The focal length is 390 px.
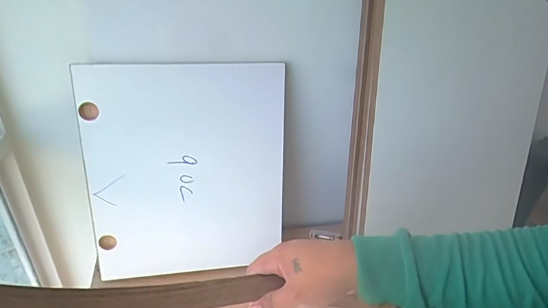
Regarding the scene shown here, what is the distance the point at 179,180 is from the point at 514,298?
2.049 feet

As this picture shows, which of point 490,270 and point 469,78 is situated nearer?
point 490,270

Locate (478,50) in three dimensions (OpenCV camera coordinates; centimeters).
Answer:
(34.0, -17.3, 65.3)

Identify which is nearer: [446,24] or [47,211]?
[446,24]

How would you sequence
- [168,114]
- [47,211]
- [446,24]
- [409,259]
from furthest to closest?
[47,211], [168,114], [446,24], [409,259]

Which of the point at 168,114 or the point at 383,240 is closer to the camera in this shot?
the point at 383,240

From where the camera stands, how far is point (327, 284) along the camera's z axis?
0.38m

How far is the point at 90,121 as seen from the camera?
746 millimetres

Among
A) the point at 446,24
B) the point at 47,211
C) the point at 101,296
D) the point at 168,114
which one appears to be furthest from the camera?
the point at 47,211

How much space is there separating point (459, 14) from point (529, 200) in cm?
73.0

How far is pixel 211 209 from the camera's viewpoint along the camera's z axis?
85.2cm

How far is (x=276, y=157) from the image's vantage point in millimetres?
843

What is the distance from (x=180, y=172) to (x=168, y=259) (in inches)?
8.04

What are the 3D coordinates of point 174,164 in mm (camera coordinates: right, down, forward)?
(-205, 22, 806)

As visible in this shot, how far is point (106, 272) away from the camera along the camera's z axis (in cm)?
84.3

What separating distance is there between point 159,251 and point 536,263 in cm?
70.5

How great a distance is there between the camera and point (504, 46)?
27.08 inches

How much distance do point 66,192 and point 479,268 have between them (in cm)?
84.6

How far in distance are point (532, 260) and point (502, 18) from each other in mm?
431

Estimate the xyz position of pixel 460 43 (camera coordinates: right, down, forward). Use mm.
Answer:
(289, -171, 607)

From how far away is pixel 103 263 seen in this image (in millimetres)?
837

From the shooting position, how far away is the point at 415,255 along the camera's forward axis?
1.244ft

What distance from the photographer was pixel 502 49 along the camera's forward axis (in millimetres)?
692
